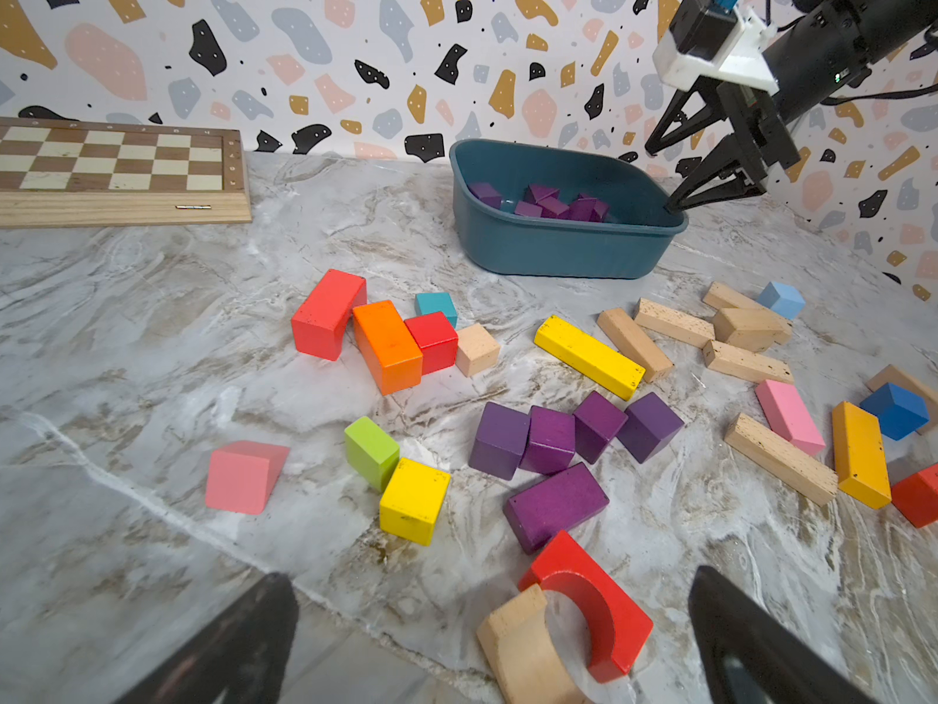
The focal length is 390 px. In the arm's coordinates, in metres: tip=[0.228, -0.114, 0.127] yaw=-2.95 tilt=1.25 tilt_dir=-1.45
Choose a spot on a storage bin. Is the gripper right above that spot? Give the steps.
Storage bin: at (558, 250)
Spot straight below the gripper: (438, 678)
Offset right in the picture ≈ 0.081 m
Offset up in the picture ≈ 0.309 m
Picture right, in the arm's axes = (cos(yaw), sin(yaw)) = (cos(-2.95), sin(-2.95)) = (-0.982, -0.190)
Picture up, in the arm's axes = (-sin(yaw), cos(yaw)) = (0.190, -0.982)
Move = offset right × picture right + offset up × picture up = 0.081 × (-0.982, -0.190) + 0.309 × (0.190, -0.982) = (-0.021, -0.319) m
New position = tip + move = (0.228, -0.114) + (-0.021, -0.319) = (0.207, -0.433) m
Length of the move = √((-0.021)² + (-0.319)²) = 0.320 m
Lined up (within 0.02 m)? 0.320 ≥ 0.02, so no
